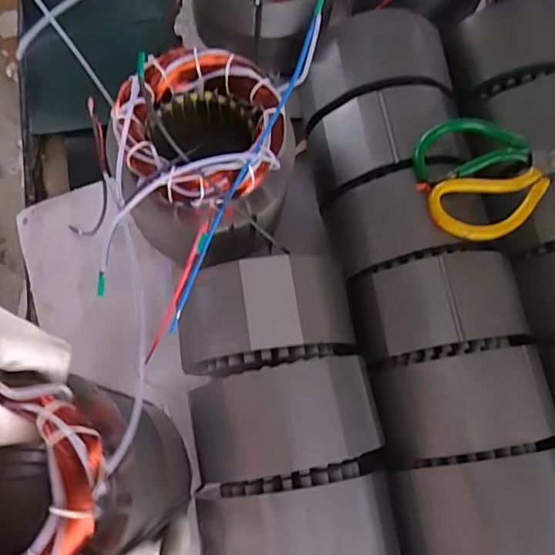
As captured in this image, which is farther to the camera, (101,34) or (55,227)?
(101,34)

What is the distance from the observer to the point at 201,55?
405mm

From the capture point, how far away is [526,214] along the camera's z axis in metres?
0.407

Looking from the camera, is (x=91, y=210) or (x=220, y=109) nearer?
(x=220, y=109)

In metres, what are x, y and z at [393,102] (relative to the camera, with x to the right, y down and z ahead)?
(0.105, -0.158, 0.452)

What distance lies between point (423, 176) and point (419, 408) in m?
0.190

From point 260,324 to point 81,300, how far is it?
0.249 m

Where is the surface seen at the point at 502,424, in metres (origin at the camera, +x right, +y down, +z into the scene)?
(0.166, 0.109, 0.369)

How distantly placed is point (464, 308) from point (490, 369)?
49 mm

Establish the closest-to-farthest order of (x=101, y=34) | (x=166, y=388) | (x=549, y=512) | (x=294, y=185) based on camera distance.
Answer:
(x=549, y=512)
(x=166, y=388)
(x=294, y=185)
(x=101, y=34)

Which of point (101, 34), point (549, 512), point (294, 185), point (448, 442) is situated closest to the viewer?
point (448, 442)

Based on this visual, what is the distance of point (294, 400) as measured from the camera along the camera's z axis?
35.7 centimetres

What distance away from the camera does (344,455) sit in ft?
1.140

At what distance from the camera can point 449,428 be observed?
377 mm

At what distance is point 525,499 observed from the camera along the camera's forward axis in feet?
1.395

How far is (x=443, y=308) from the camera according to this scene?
393mm

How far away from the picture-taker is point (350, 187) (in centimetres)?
44.4

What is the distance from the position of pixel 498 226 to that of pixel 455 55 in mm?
202

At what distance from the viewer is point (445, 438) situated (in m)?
0.376

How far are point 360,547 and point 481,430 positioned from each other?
4.79 inches

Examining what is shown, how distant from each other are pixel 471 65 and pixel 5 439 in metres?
0.505

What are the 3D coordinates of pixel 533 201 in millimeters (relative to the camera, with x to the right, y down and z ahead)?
(209, -62, 408)

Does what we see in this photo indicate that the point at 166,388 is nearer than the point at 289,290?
No
